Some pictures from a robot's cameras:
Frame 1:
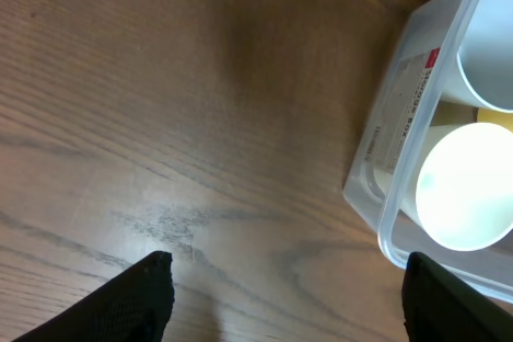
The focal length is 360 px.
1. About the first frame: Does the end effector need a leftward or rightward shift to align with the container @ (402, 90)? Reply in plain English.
In the photo, the container @ (402, 90) is found to the right of the gripper.
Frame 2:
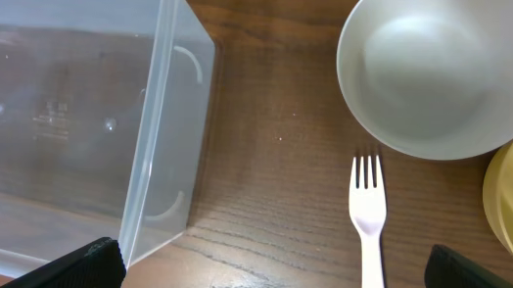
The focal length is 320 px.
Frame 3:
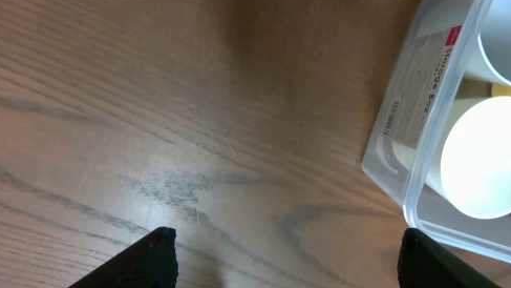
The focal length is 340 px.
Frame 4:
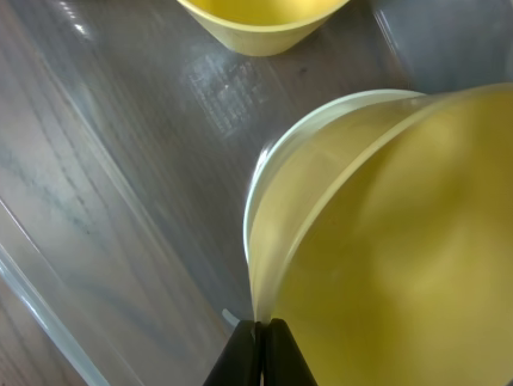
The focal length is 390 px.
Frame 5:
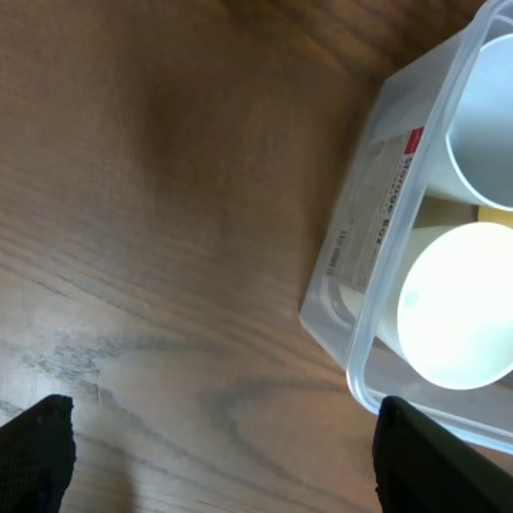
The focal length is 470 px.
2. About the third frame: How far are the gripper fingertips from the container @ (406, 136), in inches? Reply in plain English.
The distance from the fingertips to the container @ (406, 136) is 5.9 in.
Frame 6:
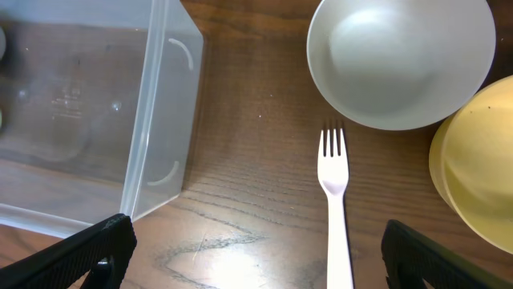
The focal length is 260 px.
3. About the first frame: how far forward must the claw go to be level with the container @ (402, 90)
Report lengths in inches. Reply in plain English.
The forward offset of the container @ (402, 90) from the gripper's fingertips along the approach axis is 6.7 in.
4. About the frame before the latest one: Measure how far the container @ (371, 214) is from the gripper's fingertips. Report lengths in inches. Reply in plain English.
The container @ (371, 214) is located 6.6 in from the end effector's fingertips.
